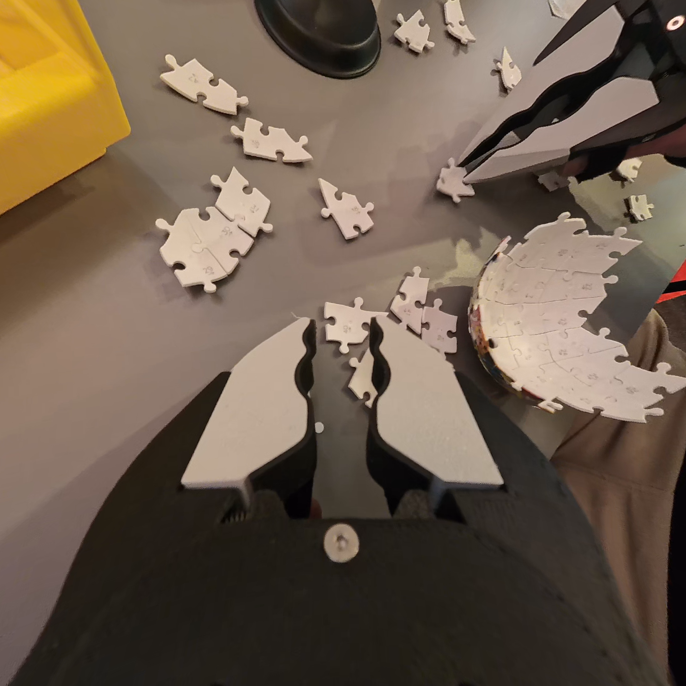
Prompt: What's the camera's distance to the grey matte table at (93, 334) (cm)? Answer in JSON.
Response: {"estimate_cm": 13.5}

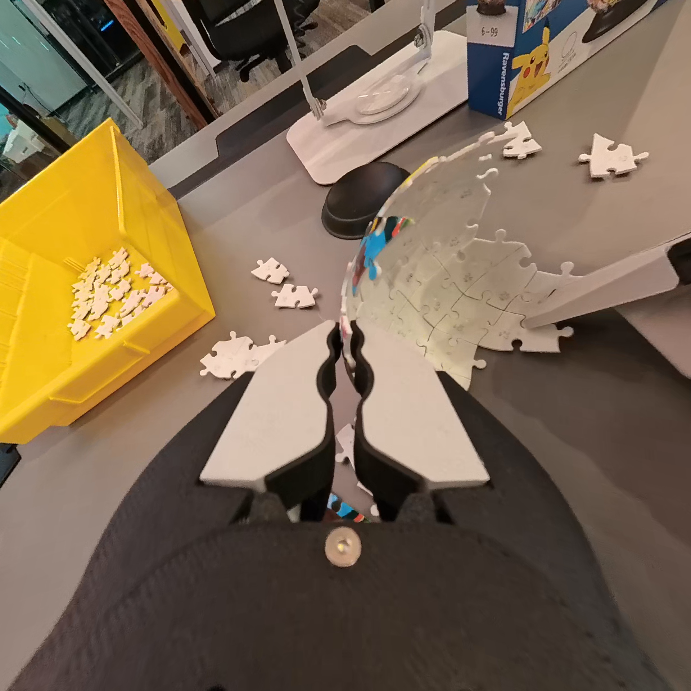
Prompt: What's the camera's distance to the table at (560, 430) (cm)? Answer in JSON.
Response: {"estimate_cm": 14.6}

